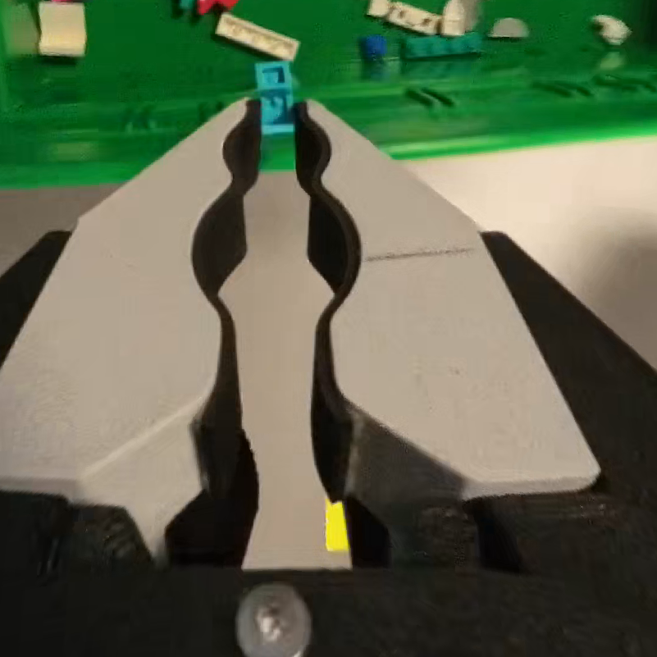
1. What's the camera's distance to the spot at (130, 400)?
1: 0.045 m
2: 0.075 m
2: 0.075 m
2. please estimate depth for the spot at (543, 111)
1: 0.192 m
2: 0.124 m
1: 0.192 m
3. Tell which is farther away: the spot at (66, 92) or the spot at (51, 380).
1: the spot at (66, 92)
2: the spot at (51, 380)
1: the spot at (66, 92)
